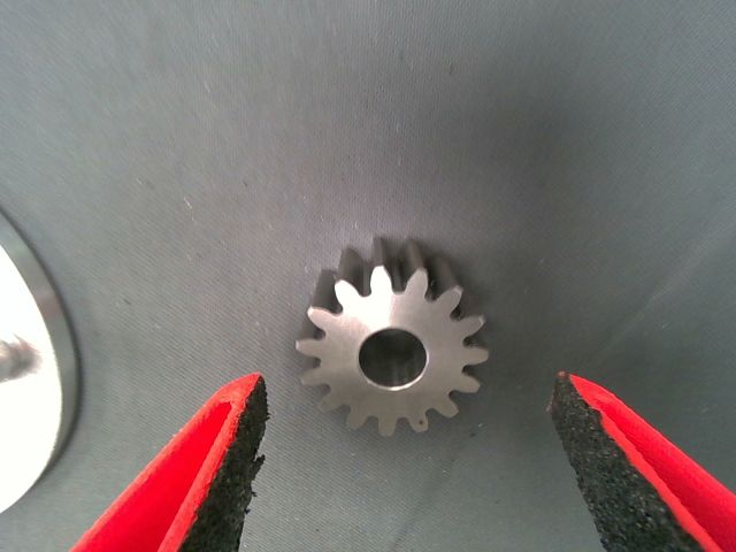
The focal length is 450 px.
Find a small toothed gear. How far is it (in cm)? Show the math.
Position in the image: (372, 367)
Opposite edges: (309, 310), (471, 364)
Size in the image = √((471 − 309)² + (364 − 310)²) = 171 px
Actual size ≈ 3.9 cm
Distance from the camera = focal length × actual size / size in the image = 450 × 3.9 / 171 = 10.3 cm
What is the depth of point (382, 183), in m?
0.11
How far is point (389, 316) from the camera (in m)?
0.10
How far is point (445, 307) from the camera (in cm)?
9.6
